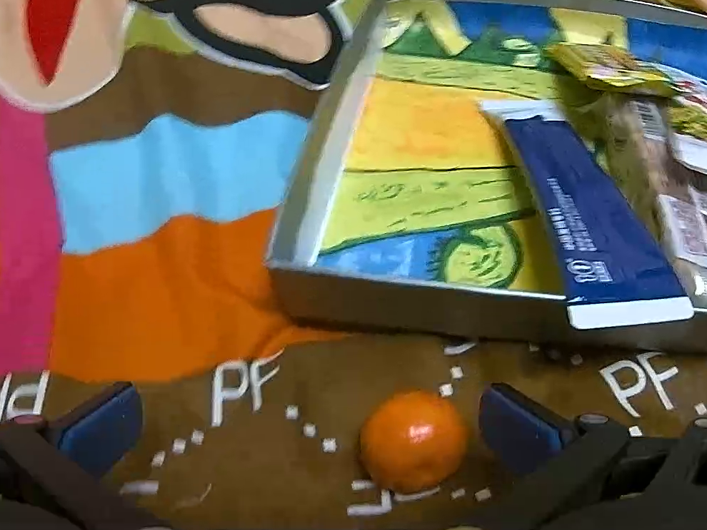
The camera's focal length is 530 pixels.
**Question:** Do you know how wide the small orange is?
1: 1.4 cm
2: 5.3 cm
3: 2.2 cm
4: 3.4 cm
**Answer:** 4

**Question:** Depth estimate for the blue box, please.
1: 60.8 cm
2: 18.8 cm
3: 33.8 cm
**Answer:** 2

**Question:** Is the silver tin tray nearer to the camera than the small orange, or the other way round?
1: the silver tin tray
2: the small orange
**Answer:** 2

